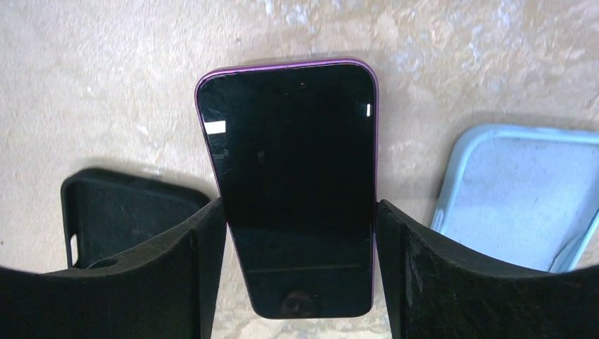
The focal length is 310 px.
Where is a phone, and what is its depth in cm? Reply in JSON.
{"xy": [287, 113], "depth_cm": 11.7}
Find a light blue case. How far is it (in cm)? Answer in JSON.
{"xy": [516, 208], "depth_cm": 15.5}
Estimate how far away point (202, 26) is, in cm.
12.7
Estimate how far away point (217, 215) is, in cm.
12.8
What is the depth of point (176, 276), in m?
0.087
